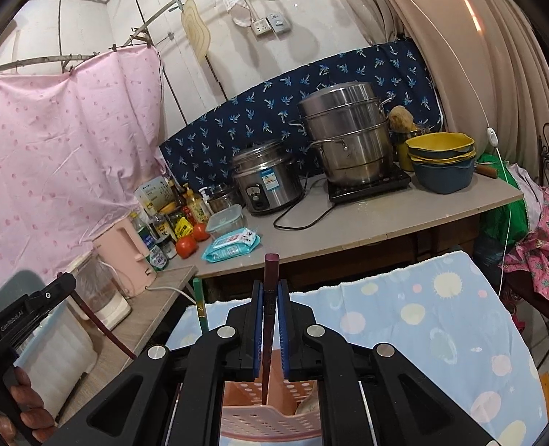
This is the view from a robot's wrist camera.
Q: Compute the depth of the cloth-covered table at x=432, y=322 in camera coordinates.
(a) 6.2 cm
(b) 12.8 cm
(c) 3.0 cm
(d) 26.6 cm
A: (d) 26.6 cm
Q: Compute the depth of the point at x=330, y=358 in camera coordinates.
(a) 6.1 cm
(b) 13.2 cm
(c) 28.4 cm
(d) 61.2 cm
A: (a) 6.1 cm
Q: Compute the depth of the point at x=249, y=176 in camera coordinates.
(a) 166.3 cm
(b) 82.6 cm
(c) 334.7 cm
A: (b) 82.6 cm
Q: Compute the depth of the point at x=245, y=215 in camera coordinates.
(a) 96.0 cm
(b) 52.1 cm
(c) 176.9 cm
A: (a) 96.0 cm
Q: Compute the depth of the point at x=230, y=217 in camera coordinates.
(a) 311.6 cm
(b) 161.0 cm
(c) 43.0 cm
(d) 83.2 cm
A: (d) 83.2 cm
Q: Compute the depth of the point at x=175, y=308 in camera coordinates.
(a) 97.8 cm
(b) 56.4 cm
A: (b) 56.4 cm
